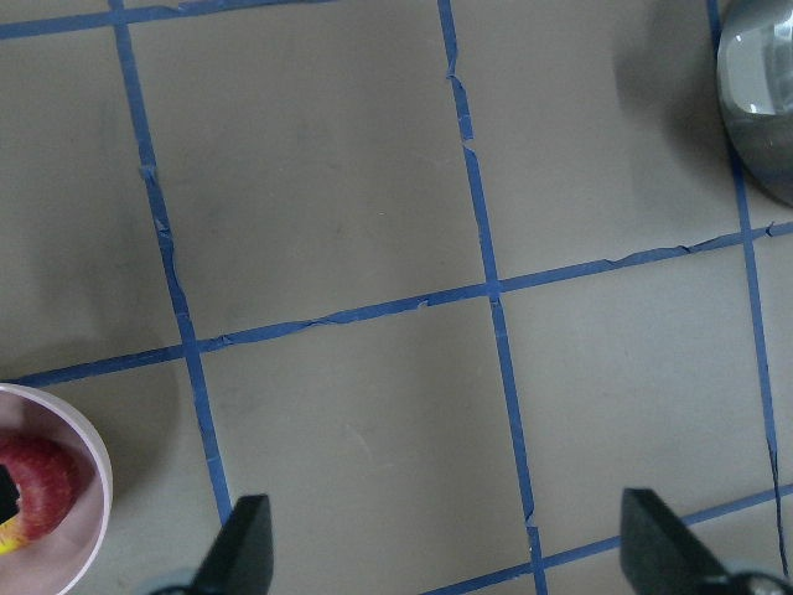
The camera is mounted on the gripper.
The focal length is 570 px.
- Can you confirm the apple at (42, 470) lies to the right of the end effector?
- no
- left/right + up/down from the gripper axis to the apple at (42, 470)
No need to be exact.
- left by 0.24 metres, down by 0.07 metres
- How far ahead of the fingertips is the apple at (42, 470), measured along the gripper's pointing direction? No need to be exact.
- 0.20 metres
